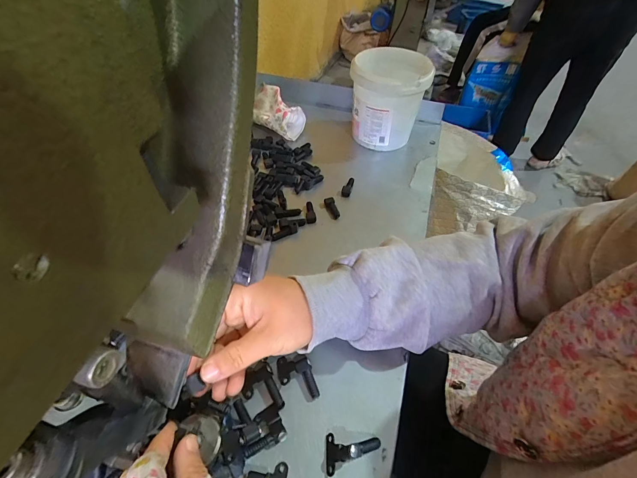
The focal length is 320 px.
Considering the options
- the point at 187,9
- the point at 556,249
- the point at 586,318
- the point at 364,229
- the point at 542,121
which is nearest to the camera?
the point at 187,9

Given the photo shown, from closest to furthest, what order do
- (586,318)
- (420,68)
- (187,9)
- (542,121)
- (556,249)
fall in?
1. (187,9)
2. (586,318)
3. (556,249)
4. (420,68)
5. (542,121)

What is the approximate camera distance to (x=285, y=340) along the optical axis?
244 millimetres

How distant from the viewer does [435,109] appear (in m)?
0.59

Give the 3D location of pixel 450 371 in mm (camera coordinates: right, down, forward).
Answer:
(194, 194, 468)

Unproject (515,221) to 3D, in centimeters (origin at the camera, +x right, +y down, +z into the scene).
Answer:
(20.1, -1.8, 32.5)

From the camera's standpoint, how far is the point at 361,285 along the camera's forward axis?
27.6cm

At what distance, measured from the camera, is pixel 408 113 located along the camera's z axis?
499mm

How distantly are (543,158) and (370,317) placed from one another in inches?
80.85

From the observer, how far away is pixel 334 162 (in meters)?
0.53

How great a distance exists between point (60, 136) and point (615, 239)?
318mm

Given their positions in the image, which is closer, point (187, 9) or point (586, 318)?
point (187, 9)

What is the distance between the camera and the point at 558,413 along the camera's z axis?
21.9 centimetres

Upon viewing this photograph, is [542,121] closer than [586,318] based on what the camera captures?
No

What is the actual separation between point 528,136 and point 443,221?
1.64 m

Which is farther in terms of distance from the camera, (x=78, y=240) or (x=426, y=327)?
(x=426, y=327)

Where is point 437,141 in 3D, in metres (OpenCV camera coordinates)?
(0.209, -0.170, 0.561)

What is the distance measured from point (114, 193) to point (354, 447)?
25.7 centimetres

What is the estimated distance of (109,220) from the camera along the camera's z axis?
79mm

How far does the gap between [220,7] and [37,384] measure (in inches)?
4.83

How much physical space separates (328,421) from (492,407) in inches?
5.75

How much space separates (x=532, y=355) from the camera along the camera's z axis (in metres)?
0.27

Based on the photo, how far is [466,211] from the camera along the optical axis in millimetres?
656
